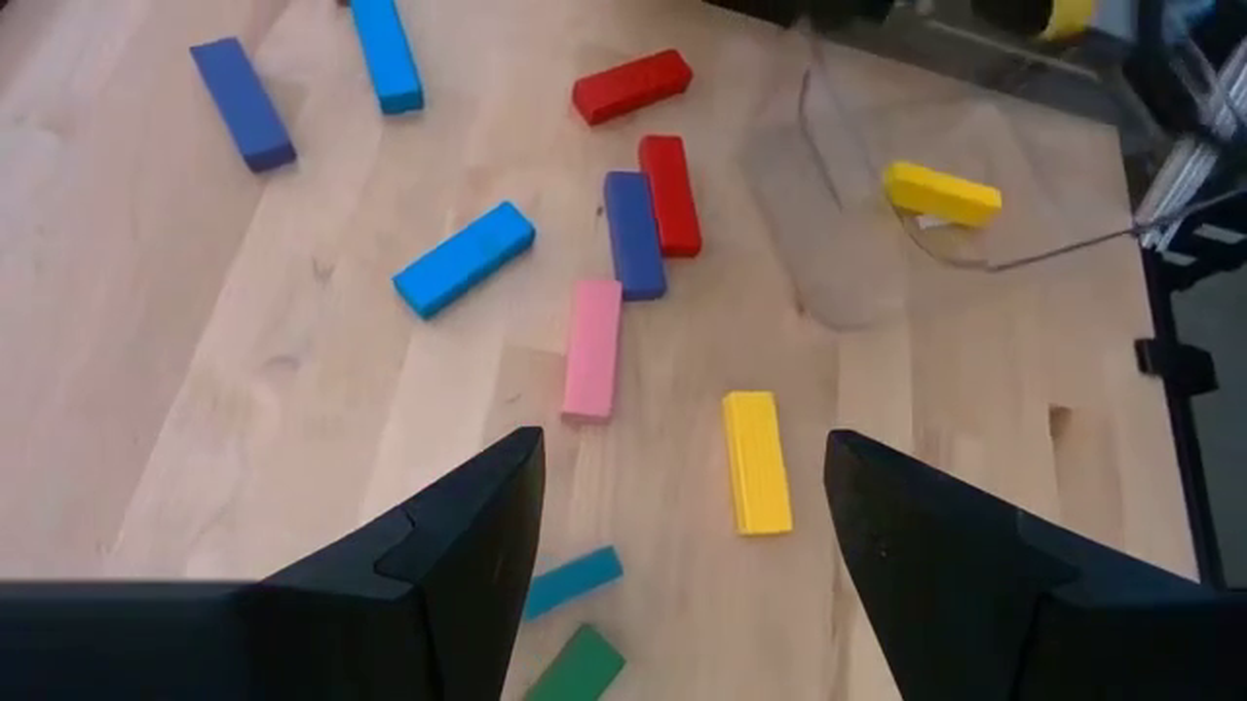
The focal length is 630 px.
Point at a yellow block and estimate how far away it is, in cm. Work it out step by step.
Location: (760, 478)
Edges: (748, 392), (765, 533)
Apparent span = sqrt((765 - 748)^2 + (533 - 392)^2) = 142 px
Physical span ≈ 7.2 cm
Distance from the camera = focal length * physical span / apparent span = 630 * 7.2 / 142 = 31.9 cm
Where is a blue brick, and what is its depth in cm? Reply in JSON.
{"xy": [630, 205], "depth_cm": 35.7}
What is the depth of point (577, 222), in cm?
36.1
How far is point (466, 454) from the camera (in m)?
0.306
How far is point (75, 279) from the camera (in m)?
0.295
